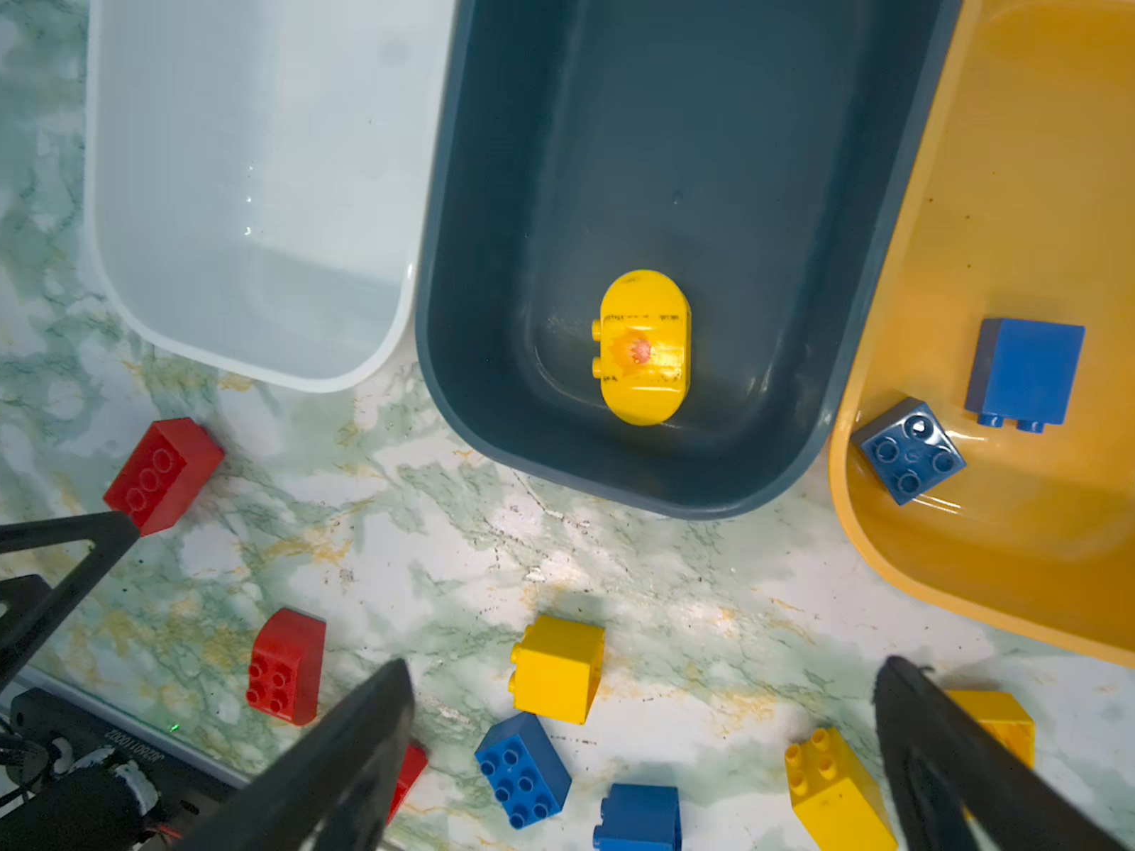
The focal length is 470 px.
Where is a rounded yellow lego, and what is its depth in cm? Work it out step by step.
Position in the image: (643, 311)
Opposite edges: (600, 348), (689, 348)
Apparent size = 689 - 600 = 89 px
Real size ≈ 3.9 cm
Distance from the camera = focal length * real size / apparent size = 470 * 3.9 / 89 = 20.6 cm
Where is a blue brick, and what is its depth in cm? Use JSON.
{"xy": [516, 754], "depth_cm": 25.8}
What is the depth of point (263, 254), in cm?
27.0
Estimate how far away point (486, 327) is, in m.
0.225
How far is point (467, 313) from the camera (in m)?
0.211
